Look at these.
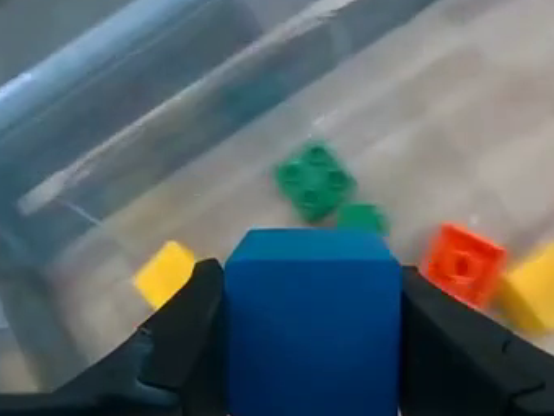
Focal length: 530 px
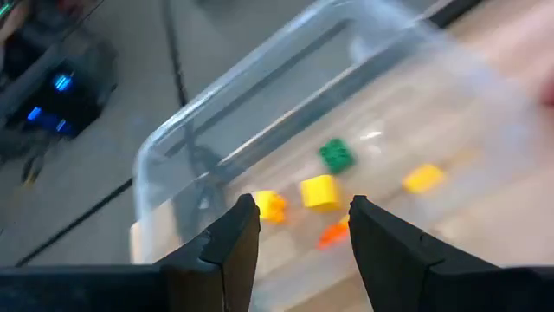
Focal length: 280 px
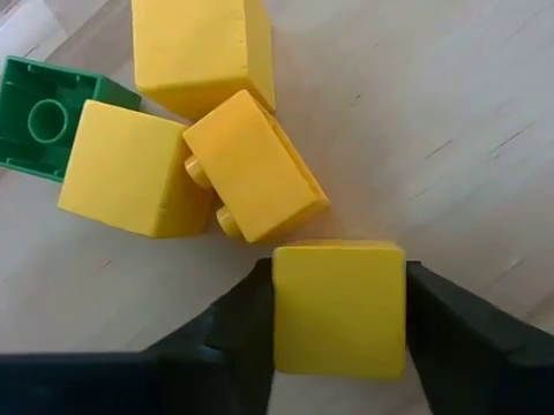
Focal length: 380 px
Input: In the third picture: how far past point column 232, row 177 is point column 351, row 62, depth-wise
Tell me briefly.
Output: Depth difference is 0.025 m.
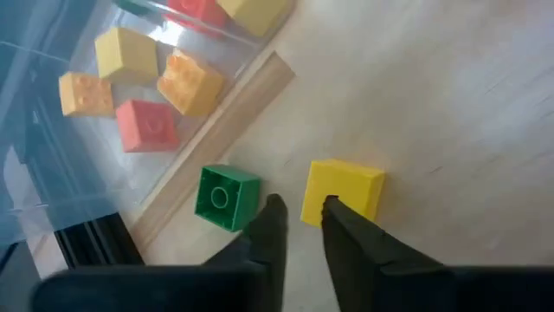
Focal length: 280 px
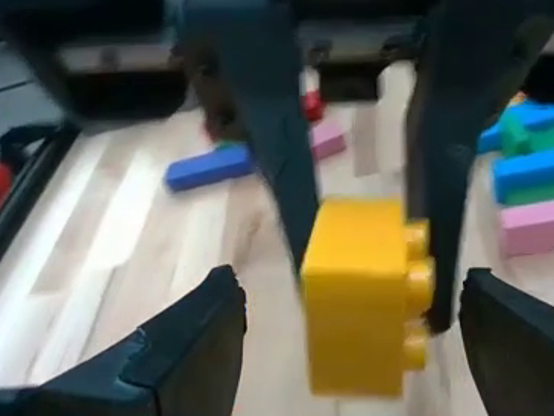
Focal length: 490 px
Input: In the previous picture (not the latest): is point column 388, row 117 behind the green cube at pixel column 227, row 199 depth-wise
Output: no
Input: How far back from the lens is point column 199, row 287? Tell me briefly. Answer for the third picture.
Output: It's about 0.125 m away.
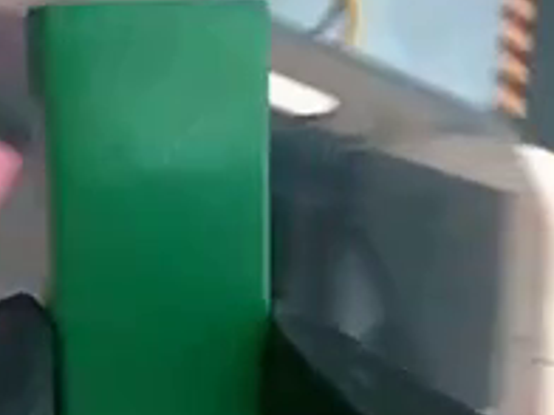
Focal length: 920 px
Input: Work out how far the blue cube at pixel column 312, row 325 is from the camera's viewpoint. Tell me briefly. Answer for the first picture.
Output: 0.089 m or so.
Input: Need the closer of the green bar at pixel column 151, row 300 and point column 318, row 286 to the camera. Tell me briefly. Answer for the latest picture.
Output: That's the green bar at pixel column 151, row 300.
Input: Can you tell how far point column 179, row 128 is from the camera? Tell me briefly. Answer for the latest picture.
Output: 0.094 m or so.
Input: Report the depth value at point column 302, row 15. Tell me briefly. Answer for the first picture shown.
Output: Roughly 0.310 m from the viewpoint.
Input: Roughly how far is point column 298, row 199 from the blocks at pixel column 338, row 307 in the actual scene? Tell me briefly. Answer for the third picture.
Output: roughly 0.026 m
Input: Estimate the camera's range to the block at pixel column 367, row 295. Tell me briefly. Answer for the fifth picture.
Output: It's roughly 0.088 m from the lens.
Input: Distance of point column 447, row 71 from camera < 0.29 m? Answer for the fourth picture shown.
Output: yes
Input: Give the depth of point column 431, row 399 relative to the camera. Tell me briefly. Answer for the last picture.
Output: Maybe 0.084 m.
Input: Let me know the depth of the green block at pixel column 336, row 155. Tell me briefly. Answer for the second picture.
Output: That's 0.312 m.
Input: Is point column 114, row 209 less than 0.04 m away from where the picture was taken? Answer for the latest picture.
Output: no
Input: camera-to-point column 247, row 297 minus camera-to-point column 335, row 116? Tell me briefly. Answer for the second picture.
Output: I'd say -0.277 m.
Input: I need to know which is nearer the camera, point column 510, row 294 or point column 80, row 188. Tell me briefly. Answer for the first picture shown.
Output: It looks like point column 510, row 294 is nearer.
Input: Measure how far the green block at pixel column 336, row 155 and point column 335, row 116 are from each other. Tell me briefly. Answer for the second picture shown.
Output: Straight line: 0.071 m.
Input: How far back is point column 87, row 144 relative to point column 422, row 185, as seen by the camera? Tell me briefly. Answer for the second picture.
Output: Roughly 2.417 m farther from the camera.
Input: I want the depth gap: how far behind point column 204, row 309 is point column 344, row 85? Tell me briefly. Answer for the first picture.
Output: Depth difference is 0.219 m.
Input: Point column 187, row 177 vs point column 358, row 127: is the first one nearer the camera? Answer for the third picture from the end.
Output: no
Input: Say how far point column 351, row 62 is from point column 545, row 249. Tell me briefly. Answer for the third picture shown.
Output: Estimated: 0.080 m.
